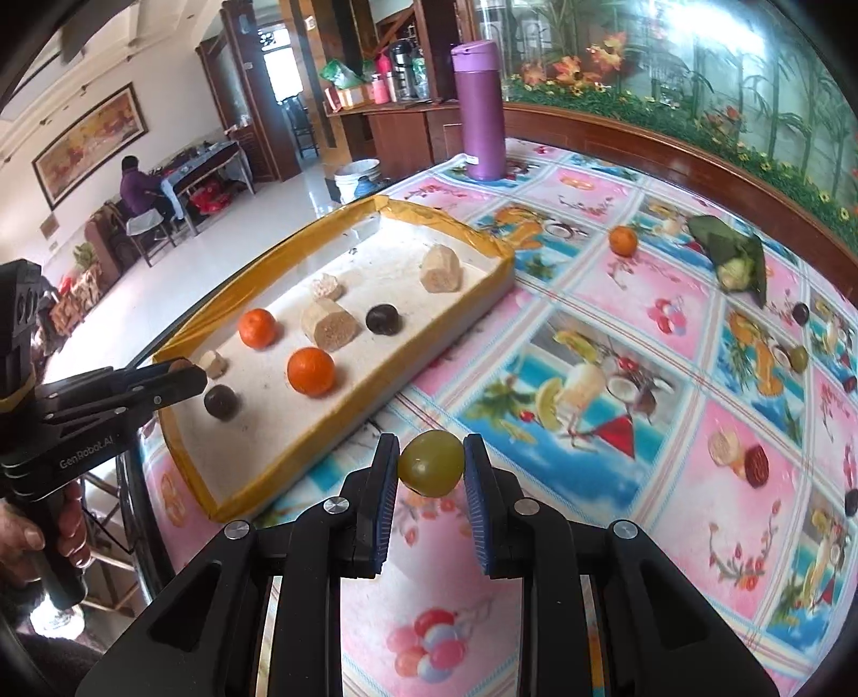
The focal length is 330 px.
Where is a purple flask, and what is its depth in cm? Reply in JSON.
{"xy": [483, 146], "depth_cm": 39.4}
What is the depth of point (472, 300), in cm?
22.6
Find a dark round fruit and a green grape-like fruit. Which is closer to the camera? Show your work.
Dark round fruit: at (382, 318), depth ≈ 24.7 cm
Green grape-like fruit: at (430, 470), depth ≈ 11.2 cm
Comparison: 11.2 < 24.7
Closer: green grape-like fruit
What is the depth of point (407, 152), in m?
1.39
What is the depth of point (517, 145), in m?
0.50
